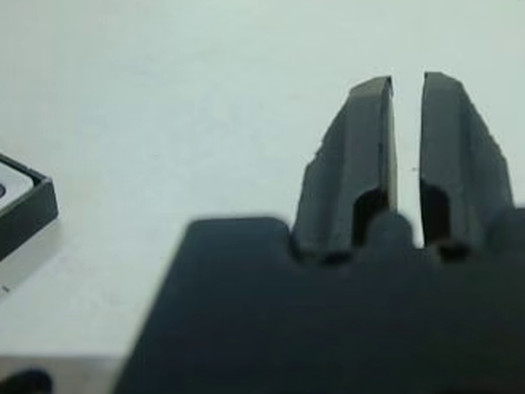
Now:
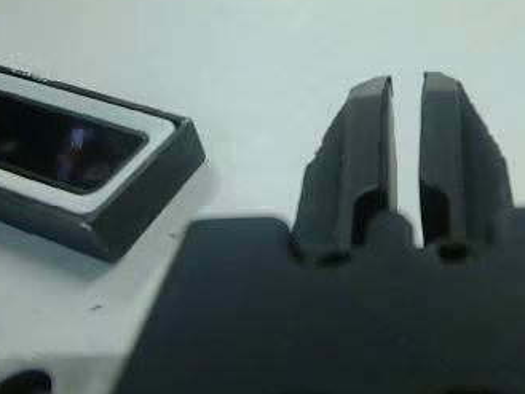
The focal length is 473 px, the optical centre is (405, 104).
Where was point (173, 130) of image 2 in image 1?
[31, 186]
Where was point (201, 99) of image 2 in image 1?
[72, 155]
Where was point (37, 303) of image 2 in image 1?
out of view
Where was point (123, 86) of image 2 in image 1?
out of view
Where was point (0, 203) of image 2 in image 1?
out of view
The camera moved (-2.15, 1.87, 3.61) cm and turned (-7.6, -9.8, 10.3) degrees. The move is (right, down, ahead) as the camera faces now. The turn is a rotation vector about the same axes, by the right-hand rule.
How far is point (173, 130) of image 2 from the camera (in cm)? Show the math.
Match in image 1: (31, 186)
Lens distortion: small
Without the rotation = (31, 186) rotated by (7.6, 9.8, -10.3) degrees = (166, 168)
Parallax in y = 168 - 130 = 38 px
Pixels from centre = 168 - 104 = 64 px
Depth = (focal length * move down - pixels from centre * move ahead) / parallax = (473 * 1.87 - 64 * 3.61) / 38 = (884.51 - 231.04) / 38 = 653.47 / 38 = 17.2 cm
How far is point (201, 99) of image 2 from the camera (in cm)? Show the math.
Match in image 1: (72, 155)
Lens distortion: small
Without the rotation = (72, 155) rotated by (7.6, 9.8, -10.3) degrees = (191, 136)
Parallax in y = 136 - 99 = 37 px
Pixels from centre = 136 - 104 = 32 px
Depth = (focal length * move down - pixels from centre * move ahead) / parallax = (473 * 1.87 - 32 * 3.61) / 37 = (884.51 - 115.52) / 37 = 768.99 / 37 = 20.8 cm
